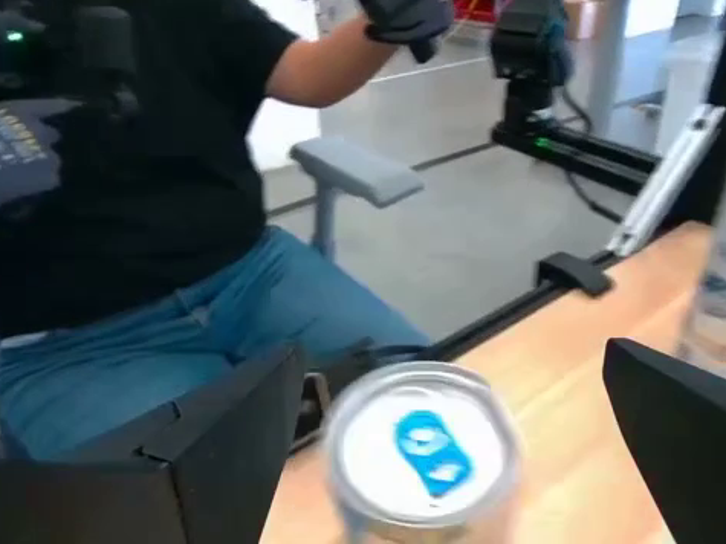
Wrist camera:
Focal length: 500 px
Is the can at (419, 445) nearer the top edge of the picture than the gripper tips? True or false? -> False.
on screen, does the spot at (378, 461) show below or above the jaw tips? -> Below.
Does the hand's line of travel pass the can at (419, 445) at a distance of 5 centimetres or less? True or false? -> True.
